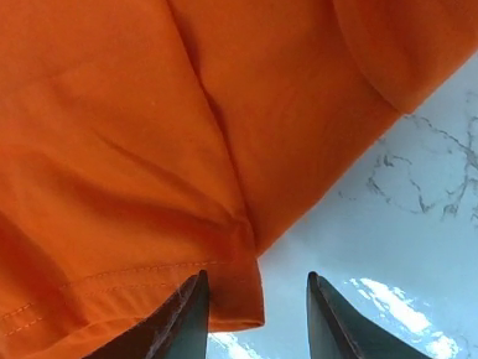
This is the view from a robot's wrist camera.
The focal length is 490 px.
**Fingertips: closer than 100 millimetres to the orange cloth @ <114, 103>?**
yes

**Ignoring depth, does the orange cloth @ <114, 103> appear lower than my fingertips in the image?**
no

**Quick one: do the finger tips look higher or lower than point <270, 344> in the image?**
higher

